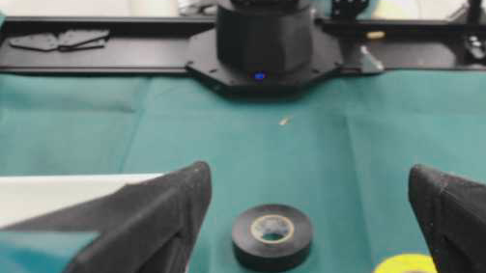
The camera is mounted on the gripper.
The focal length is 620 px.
What's the distance to the black tape from the camera position? Answer in centimeters. No need to be exact. Just the number. 55
Determine the physical width of the black tape. Answer in centimeters. No need to be exact. Just the number. 7
